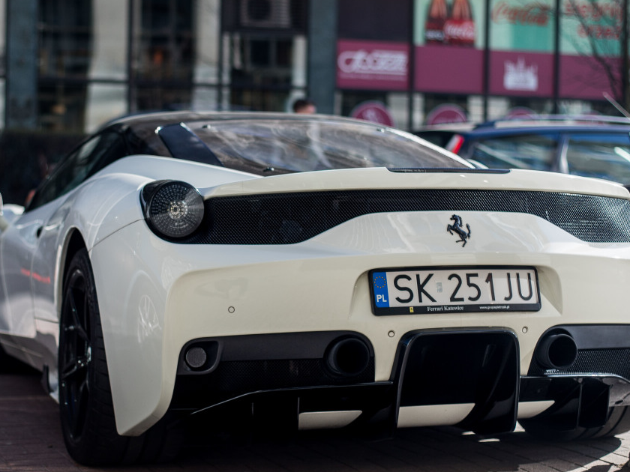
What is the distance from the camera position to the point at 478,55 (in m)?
22.5

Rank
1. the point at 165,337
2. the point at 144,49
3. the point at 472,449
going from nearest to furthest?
the point at 165,337 < the point at 472,449 < the point at 144,49

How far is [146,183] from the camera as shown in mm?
3494

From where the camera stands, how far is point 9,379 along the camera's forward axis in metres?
5.69

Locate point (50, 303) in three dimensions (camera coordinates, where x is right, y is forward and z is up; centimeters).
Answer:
(-105, 422, -27)

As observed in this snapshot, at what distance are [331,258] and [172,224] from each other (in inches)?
19.4

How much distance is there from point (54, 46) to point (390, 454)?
55.6 feet

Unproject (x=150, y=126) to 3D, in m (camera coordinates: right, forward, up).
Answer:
(-0.67, 4.35, 0.45)

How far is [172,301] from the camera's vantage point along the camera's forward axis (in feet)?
10.3

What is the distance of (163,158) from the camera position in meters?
3.89

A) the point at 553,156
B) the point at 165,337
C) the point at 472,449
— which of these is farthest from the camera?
the point at 553,156

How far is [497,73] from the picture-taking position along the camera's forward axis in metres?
22.7

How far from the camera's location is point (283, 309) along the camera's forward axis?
3.20 meters

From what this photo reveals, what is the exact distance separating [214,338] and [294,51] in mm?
18544

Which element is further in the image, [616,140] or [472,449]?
[616,140]

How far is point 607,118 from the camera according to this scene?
9.21 metres

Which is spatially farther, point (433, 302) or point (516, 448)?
point (516, 448)

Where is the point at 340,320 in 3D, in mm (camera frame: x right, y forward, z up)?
(77, 3224, -253)

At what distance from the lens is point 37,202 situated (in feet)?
17.0

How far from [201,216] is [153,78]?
1751cm

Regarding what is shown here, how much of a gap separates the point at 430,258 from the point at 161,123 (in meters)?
1.56

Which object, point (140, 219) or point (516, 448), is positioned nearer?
point (140, 219)

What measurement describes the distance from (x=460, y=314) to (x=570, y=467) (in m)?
0.94
